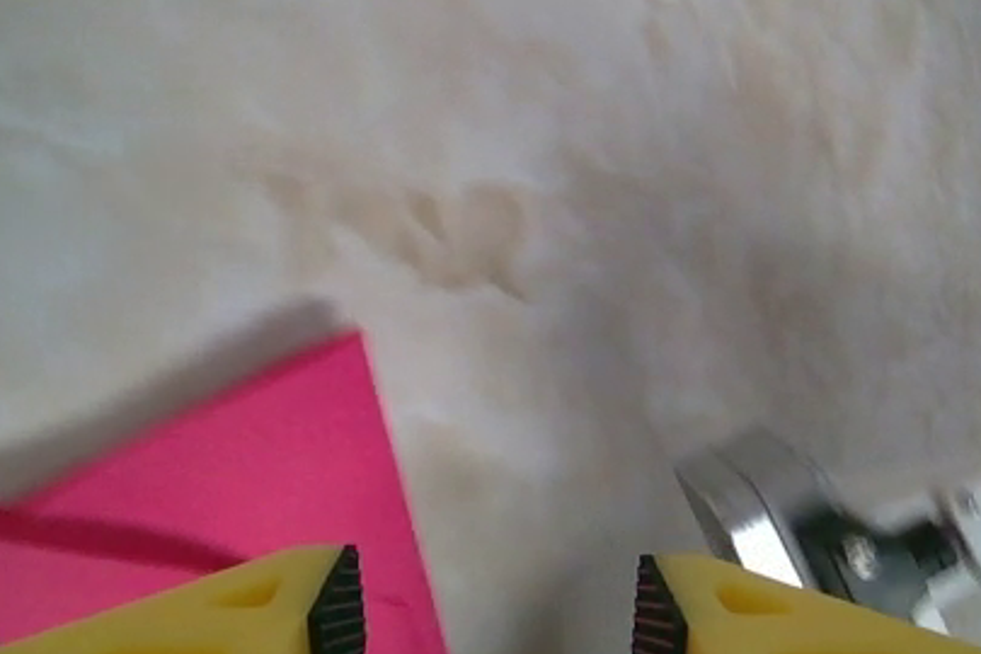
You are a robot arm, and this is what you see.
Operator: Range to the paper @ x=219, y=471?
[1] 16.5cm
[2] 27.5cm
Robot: [1] 16.5cm
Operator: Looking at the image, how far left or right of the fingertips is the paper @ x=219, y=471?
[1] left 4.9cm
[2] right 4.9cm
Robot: [1] left 4.9cm
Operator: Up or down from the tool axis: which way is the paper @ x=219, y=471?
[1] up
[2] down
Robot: [2] down
